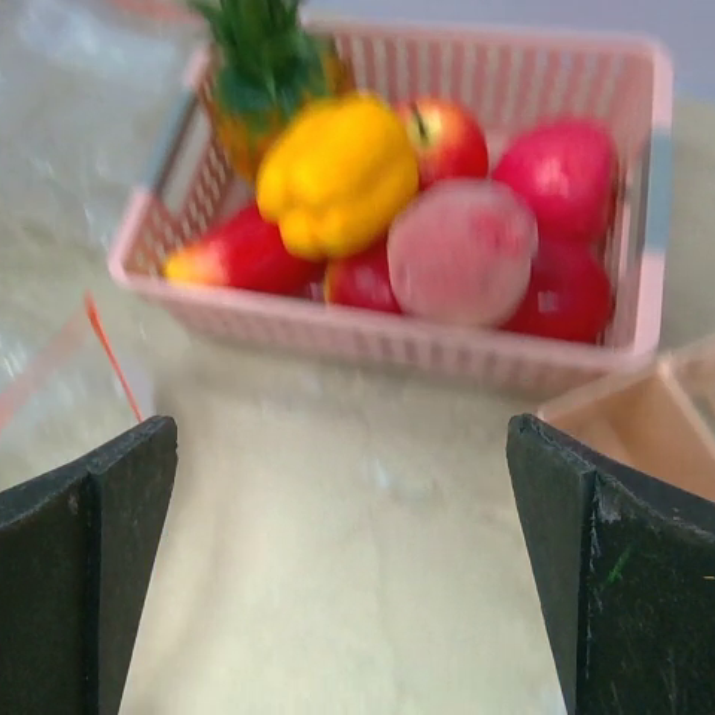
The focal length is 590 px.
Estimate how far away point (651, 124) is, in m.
0.32
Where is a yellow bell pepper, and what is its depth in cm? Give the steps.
Position in the image: (337, 178)
Edge pixels: (285, 244), (392, 108)
Apparent size = √((392 − 285)² + (244 − 108)²) = 173 px
True size ≈ 9.2 cm
Depth = focal length × true size ÷ apparent size = 590 × 9.2 ÷ 173 = 31.4 cm
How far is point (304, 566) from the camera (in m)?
0.34
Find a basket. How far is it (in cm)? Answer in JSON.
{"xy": [519, 78], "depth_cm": 37.9}
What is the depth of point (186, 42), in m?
0.50
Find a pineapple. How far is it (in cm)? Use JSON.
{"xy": [273, 67], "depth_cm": 32.1}
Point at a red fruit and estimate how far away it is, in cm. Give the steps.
Position in the image: (562, 167)
Edge pixels: (530, 131), (608, 225)
Apparent size = √((608 − 530)² + (225 − 131)²) = 122 px
True size ≈ 7.2 cm
Depth = focal length × true size ÷ apparent size = 590 × 7.2 ÷ 122 = 34.8 cm
